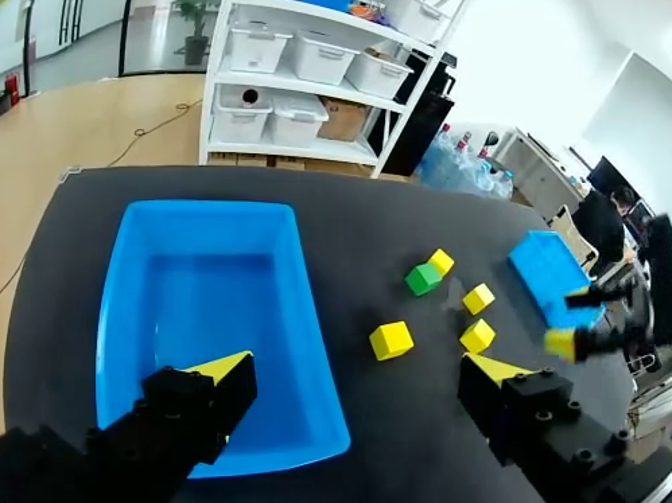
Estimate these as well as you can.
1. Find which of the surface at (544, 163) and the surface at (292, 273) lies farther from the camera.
the surface at (544, 163)
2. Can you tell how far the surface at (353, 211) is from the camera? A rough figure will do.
approximately 0.42 meters
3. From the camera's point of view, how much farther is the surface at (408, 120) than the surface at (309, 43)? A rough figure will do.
approximately 0.55 meters
